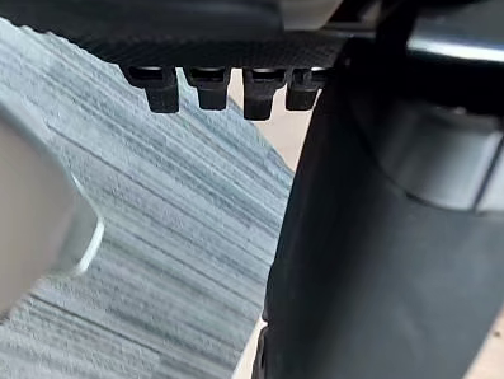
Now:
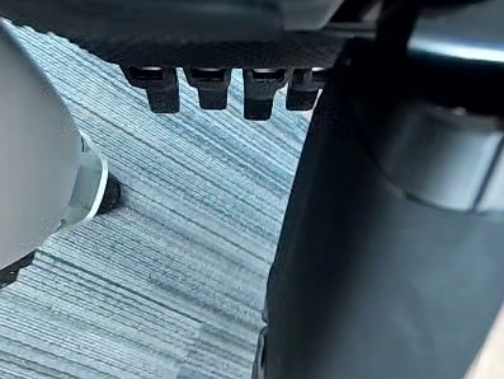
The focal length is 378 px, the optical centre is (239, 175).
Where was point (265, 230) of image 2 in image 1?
[232, 259]
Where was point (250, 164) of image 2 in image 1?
[219, 193]
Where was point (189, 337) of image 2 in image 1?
[148, 370]
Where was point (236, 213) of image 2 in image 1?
[203, 241]
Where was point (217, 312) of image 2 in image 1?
[179, 343]
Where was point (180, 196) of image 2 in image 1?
[147, 222]
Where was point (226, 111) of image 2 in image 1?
[197, 137]
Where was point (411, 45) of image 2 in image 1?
on the gripper
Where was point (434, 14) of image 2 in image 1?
on the gripper
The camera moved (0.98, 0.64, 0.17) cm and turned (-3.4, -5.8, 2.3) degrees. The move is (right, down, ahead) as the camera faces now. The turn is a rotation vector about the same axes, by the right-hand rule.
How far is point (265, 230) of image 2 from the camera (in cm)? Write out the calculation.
In image 1: (232, 259)
Lens distortion: small
With the camera's turn undone = (232, 259) rotated by (3.4, 5.8, -2.3) degrees = (273, 235)
Disparity in x = 273 - 265 = 8 px, too small to triangulate
Estimated depth ≈ 57.7 cm
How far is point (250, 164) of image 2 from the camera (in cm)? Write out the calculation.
In image 1: (219, 193)
Lens distortion: small
With the camera's turn undone = (219, 193) rotated by (3.4, 5.8, -2.3) degrees = (258, 171)
Disparity in x = 258 - 250 = 8 px, too small to triangulate
Estimated depth ≈ 57.1 cm
